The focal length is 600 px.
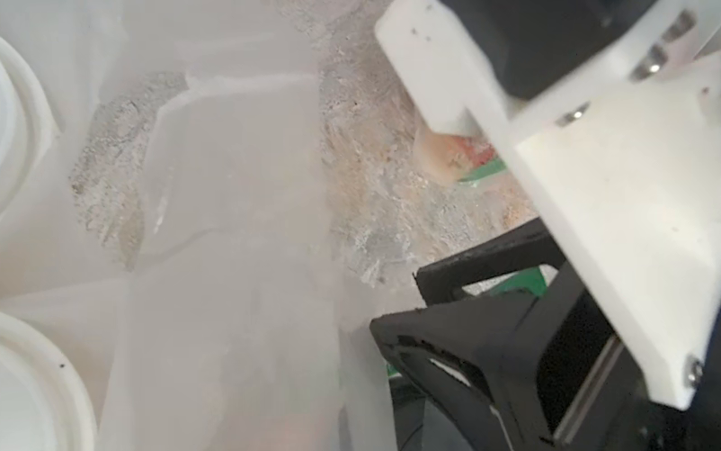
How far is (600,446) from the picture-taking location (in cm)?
11.5

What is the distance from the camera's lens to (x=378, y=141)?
1.535ft

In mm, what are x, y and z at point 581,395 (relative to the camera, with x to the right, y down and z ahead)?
(46, 33, 126)

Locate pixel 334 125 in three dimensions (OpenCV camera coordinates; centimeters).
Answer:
(-1.9, -7.1, 45.5)

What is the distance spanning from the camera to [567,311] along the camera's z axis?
132mm

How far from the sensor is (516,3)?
95mm

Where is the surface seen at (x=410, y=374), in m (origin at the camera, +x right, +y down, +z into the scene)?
(0.016, 0.044, 0.194)

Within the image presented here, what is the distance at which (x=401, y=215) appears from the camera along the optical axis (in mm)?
457

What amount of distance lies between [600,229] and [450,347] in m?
0.06

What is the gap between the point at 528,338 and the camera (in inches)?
5.26

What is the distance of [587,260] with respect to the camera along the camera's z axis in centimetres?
11.0

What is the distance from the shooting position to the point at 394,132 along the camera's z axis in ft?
1.56

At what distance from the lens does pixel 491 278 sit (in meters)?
0.18
